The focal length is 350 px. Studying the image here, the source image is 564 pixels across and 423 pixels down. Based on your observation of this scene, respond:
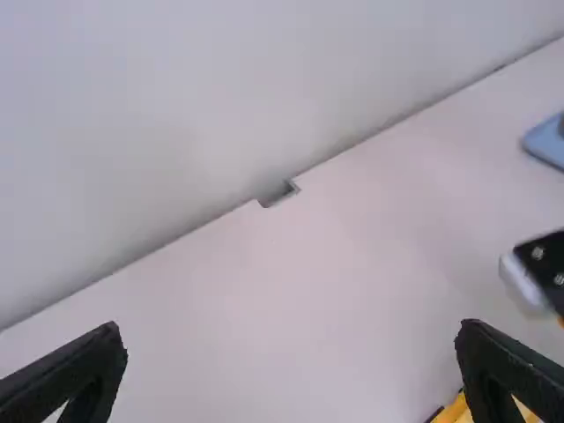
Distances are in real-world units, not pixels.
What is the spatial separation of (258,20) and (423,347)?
409 mm

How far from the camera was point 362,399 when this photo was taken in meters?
0.339

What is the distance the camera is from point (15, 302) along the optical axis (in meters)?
0.452

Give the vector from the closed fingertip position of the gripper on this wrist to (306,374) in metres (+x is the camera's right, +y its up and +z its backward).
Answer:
(0.017, -0.134, -0.266)

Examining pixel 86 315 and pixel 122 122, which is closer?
pixel 122 122

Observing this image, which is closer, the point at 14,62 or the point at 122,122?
the point at 14,62

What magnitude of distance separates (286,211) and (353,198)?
0.335 feet

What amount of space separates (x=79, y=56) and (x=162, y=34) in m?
0.083

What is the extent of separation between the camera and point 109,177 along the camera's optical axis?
0.419 m

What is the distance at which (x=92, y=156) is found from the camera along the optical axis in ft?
1.288

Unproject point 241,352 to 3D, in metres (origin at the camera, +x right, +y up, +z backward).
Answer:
(-0.054, -0.154, -0.385)

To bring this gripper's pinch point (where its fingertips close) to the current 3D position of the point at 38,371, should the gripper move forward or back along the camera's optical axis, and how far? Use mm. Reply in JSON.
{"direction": "back", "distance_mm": 29}

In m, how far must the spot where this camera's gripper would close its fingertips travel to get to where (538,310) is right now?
0.187

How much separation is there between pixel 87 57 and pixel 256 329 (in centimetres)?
33.4

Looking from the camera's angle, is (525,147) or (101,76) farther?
(525,147)

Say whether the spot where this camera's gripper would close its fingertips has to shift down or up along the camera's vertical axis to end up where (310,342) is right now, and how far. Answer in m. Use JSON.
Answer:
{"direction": "down", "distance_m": 0.108}

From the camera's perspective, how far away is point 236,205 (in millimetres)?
559

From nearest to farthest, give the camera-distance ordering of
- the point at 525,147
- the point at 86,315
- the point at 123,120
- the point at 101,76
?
the point at 101,76, the point at 123,120, the point at 86,315, the point at 525,147

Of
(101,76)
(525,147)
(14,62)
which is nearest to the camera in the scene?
(14,62)

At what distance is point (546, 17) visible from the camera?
0.697m

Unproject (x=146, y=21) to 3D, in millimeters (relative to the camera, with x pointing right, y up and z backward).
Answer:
(-142, 192, -339)

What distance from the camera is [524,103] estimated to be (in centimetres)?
61.5

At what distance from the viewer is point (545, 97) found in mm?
619

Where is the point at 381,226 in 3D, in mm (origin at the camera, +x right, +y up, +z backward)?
(126, -17, -475)

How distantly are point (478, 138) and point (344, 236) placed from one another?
302mm

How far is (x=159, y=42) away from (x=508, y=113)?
22.83 inches

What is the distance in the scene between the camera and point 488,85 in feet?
2.179
